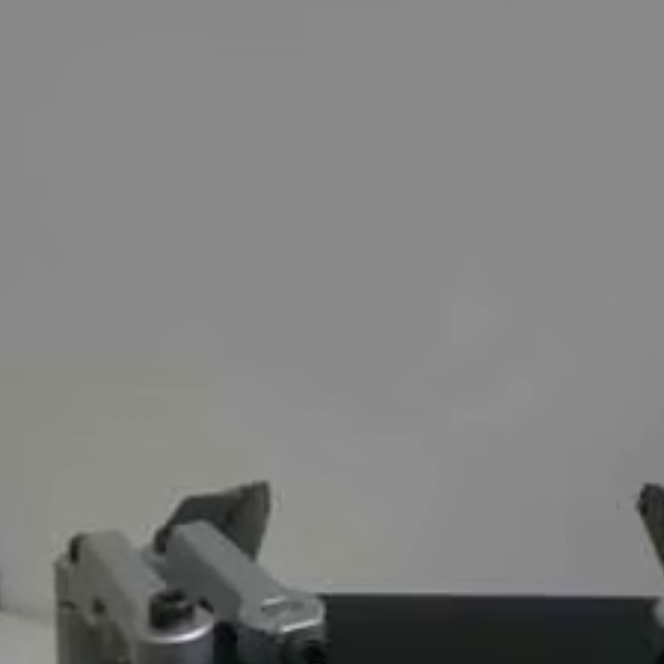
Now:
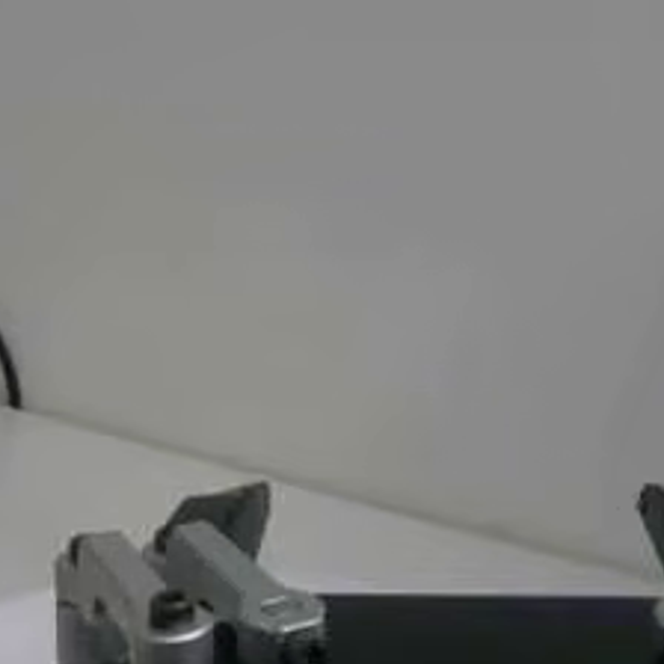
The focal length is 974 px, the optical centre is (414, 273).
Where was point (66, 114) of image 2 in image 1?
[37, 322]
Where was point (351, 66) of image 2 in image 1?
[302, 274]
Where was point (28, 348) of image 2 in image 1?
[4, 544]
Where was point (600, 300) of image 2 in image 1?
[543, 487]
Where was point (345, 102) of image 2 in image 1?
[297, 307]
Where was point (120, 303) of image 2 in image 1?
[91, 501]
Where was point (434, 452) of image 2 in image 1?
hidden
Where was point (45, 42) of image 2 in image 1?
[17, 256]
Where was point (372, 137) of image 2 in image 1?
[323, 340]
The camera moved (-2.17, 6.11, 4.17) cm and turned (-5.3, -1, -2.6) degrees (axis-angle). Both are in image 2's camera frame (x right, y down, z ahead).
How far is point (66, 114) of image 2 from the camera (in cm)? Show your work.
Match in image 1: (37, 322)
Lens distortion: small
Corrected for the turn = (37, 322) rotated by (5.3, 1, 2.6) degrees = (56, 215)
Shift in y = 215 - 114 = 101 px
Pixels from centre = 215 - 273 = -58 px
Depth = (focal length * move down - pixels from centre * move ahead) / shift = (974 * 6.11 - (-58) * 4.17) / 101 = (5951.14 - (-241.86)) / 101 = 6193 / 101 = 61.3 cm
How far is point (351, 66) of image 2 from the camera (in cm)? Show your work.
Match in image 1: (302, 274)
Lens distortion: small
Corrected for the turn = (302, 274) rotated by (5.3, 1, 2.6) degrees = (321, 179)
Shift in y = 179 - 66 = 113 px
Pixels from centre = 179 - 273 = -94 px
Depth = (focal length * move down - pixels from centre * move ahead) / shift = (974 * 6.11 - (-94) * 4.17) / 113 = (5951.14 - (-391.98)) / 113 = 6343.12 / 113 = 56.1 cm
